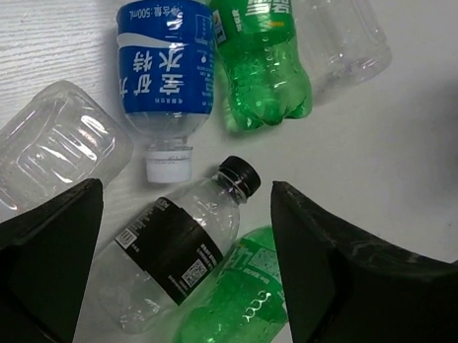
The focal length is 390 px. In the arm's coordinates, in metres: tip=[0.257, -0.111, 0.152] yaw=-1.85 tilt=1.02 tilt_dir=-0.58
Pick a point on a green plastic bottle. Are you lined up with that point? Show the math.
Green plastic bottle: at (222, 338)
Where the gripper would land if lowered straight down: (107, 180)
Gap right in the picture ≈ 0.066 m
Gap up in the picture ≈ -0.102 m
Picture right, in the arm's axes = (cos(yaw), sin(yaw)) = (cos(-1.85), sin(-1.85)) = (-0.276, -0.961)
Picture up, in the arm's axes = (-sin(yaw), cos(yaw)) = (0.961, -0.276)
Move = gap right * picture right + gap up * picture up = 0.066 * (-0.276, -0.961) + (-0.102) * (0.961, -0.276) = (-0.116, -0.035) m
Target = tip + move = (0.257, -0.111) + (-0.116, -0.035) = (0.141, -0.146) m
Distance to move = sqrt((-0.116)^2 + (-0.035)^2) = 0.121 m
Lined up (within 0.02 m)? 0.121 >= 0.02, so no
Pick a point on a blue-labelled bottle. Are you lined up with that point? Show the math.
Blue-labelled bottle: at (165, 21)
Where the gripper would land if lowered straight down: (107, 180)
Gap right in the picture ≈ 0.018 m
Gap up in the picture ≈ 0.097 m
Picture right, in the arm's axes = (cos(yaw), sin(yaw)) = (cos(-1.85), sin(-1.85)) = (-0.276, -0.961)
Picture up, in the arm's axes = (-sin(yaw), cos(yaw)) = (0.961, -0.276)
Move = gap right * picture right + gap up * picture up = 0.018 * (-0.276, -0.961) + 0.097 * (0.961, -0.276) = (0.088, -0.044) m
Target = tip + move = (0.257, -0.111) + (0.088, -0.044) = (0.345, -0.155) m
Distance to move = sqrt(0.088^2 + (-0.044)^2) = 0.098 m
Lined up (within 0.02 m)? 0.098 >= 0.02, so no
